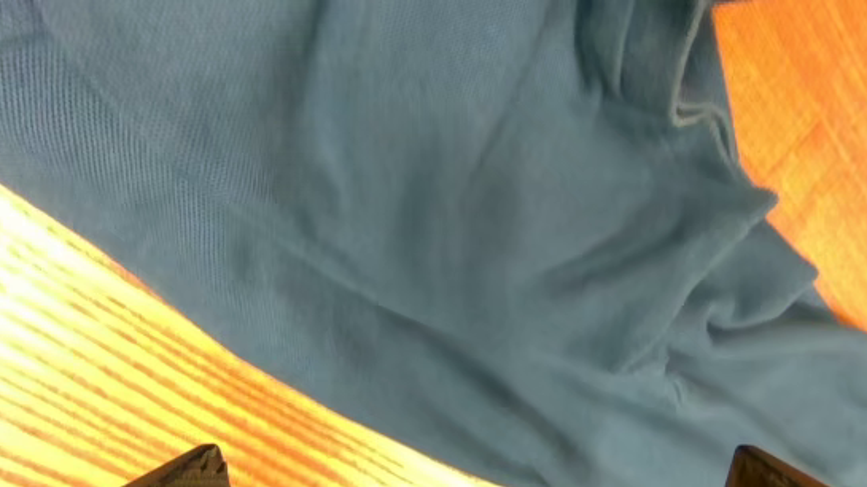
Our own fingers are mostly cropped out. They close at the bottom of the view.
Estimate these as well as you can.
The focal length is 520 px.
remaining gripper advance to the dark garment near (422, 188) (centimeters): 11.7
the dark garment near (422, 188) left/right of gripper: left
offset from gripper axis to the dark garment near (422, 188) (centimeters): left by 2.1, up by 2.1
